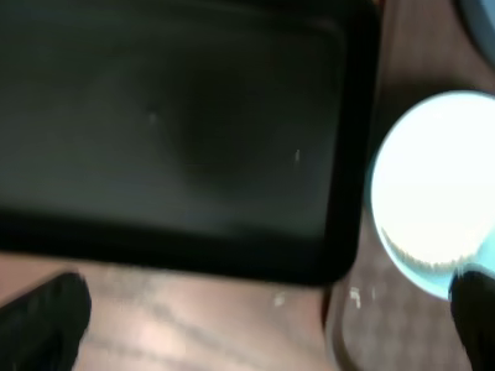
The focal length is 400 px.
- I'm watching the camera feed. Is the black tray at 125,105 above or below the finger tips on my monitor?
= above
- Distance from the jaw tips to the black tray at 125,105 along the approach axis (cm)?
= 17.8
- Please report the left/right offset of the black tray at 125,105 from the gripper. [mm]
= left 93
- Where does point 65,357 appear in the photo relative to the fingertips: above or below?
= below
